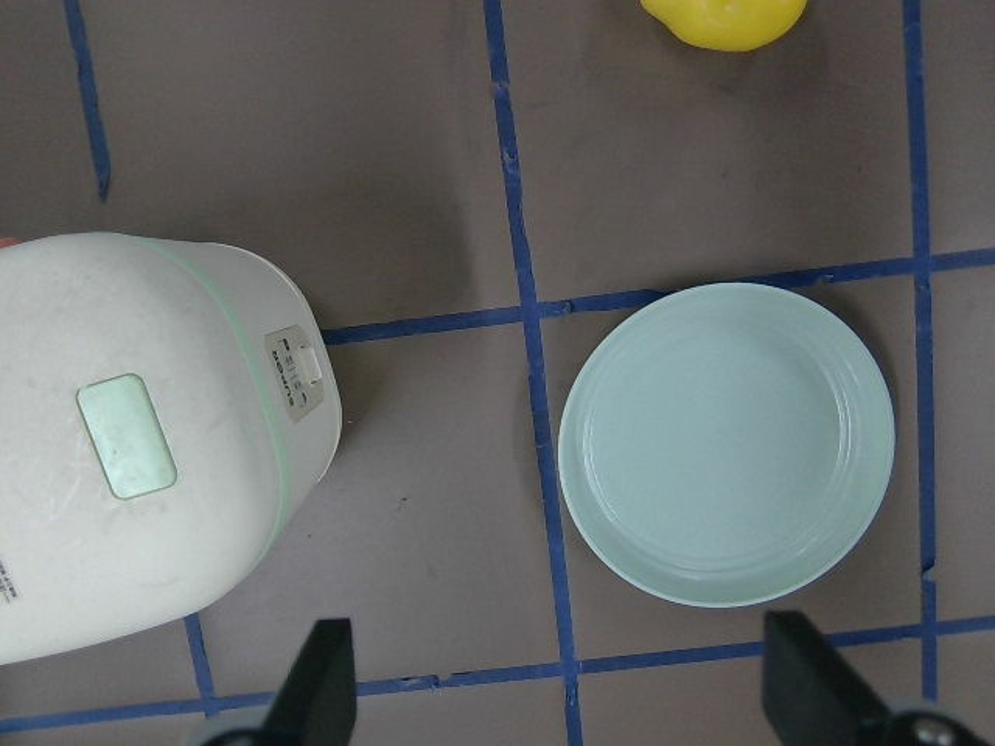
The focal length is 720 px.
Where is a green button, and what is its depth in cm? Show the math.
Pixel: (118, 412)
Edges: (107, 380), (147, 491)
Apparent size = sqrt((147 - 107)^2 + (491 - 380)^2) = 118 px
Real size ≈ 4.4 cm
Distance = focal length * real size / apparent size = 720 * 4.4 / 118 = 26.8 cm
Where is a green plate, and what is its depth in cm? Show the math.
Pixel: (726, 434)
Edges: (607, 564), (845, 326)
Apparent size = sqrt((845 - 607)^2 + (564 - 326)^2) = 337 px
Real size ≈ 20.3 cm
Distance = focal length * real size / apparent size = 720 * 20.3 / 337 = 43.4 cm
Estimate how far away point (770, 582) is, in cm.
46.0
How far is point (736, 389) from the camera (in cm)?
44.7
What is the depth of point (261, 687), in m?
0.49
